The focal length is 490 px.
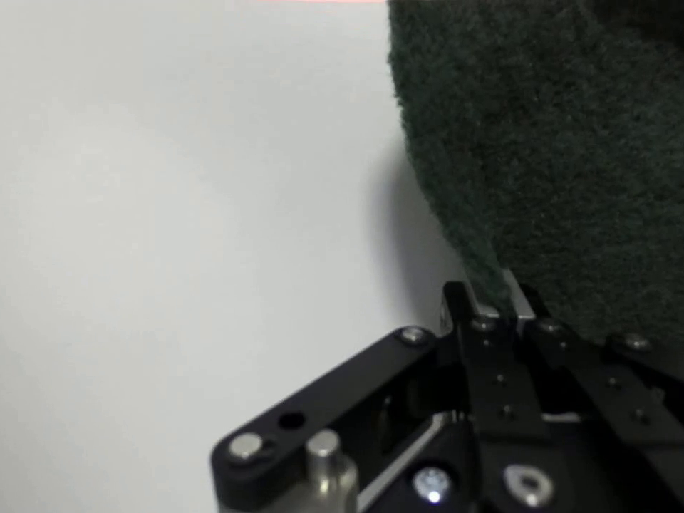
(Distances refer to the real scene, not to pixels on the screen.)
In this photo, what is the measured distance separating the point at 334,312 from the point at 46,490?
0.132 m

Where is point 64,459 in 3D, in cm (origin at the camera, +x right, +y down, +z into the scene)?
(-10.4, 7.7, 19.2)

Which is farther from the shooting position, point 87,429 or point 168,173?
point 87,429

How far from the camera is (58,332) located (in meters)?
0.181

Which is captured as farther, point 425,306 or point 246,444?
point 425,306

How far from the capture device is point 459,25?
0.139 metres

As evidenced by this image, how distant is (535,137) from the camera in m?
0.151

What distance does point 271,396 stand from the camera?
18.3 cm

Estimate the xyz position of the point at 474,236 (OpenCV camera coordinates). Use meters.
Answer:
(0.041, -0.006, 0.147)

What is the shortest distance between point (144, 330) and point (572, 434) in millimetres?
144

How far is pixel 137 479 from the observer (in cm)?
19.2

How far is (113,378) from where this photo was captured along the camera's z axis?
184mm

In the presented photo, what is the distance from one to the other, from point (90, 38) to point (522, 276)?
159 mm

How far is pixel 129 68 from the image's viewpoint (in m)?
0.162

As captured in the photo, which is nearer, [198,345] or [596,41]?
[596,41]

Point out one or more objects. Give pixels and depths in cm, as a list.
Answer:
- cloth (604, 163): 14.7 cm

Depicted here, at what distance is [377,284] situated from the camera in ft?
0.561

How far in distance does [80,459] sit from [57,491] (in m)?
0.017
